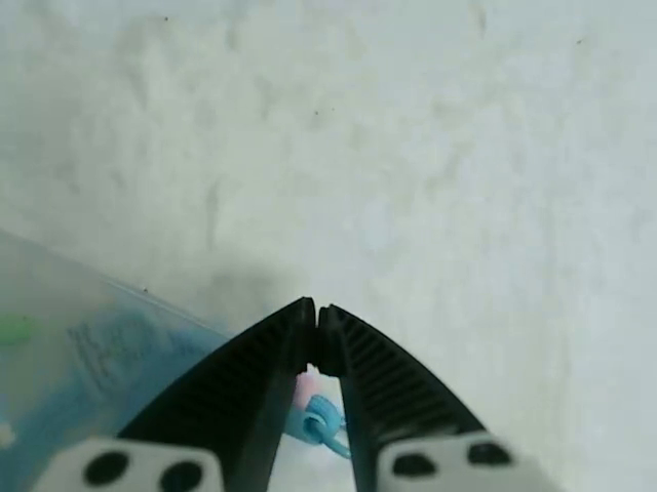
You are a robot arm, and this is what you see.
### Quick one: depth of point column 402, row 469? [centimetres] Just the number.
7

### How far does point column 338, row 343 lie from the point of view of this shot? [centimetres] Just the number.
12

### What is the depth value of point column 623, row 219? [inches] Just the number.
7

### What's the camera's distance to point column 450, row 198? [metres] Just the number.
0.16

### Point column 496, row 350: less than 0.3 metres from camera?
yes

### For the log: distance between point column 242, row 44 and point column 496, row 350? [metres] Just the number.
0.14

